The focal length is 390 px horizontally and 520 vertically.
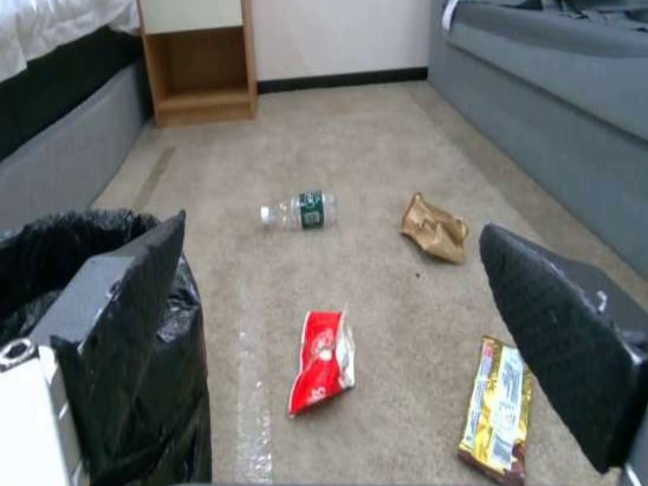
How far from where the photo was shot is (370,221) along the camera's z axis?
0.936 meters

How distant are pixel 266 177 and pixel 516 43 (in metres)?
0.742

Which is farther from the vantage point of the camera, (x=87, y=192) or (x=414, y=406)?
(x=87, y=192)

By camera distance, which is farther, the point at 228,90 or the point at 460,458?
the point at 228,90

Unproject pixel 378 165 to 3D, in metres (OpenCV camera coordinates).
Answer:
(0.164, -0.175, 1.168)

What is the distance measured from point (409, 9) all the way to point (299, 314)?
1.446 m

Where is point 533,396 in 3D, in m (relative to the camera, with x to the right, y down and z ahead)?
(0.297, 0.164, 0.564)

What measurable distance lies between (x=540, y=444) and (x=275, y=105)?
1.411 meters

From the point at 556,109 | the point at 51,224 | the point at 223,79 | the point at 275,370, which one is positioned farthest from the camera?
the point at 223,79

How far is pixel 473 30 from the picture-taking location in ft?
4.294

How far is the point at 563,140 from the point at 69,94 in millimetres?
1282

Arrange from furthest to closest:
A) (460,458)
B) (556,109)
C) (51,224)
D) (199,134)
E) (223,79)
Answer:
(223,79) → (199,134) → (556,109) → (460,458) → (51,224)

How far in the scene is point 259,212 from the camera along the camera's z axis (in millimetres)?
985

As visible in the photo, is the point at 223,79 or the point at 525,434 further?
the point at 223,79

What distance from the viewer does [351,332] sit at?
2.055 feet

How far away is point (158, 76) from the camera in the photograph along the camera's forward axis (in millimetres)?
1497

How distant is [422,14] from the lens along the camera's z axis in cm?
176.9

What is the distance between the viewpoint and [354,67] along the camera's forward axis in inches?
72.06

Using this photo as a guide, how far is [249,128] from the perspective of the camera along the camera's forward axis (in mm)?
1470

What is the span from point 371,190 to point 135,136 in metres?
0.920

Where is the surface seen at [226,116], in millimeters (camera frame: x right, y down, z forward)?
(-395, -387, 1537)

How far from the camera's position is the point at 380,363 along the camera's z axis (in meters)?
0.615

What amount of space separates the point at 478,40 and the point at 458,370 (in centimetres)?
96.9
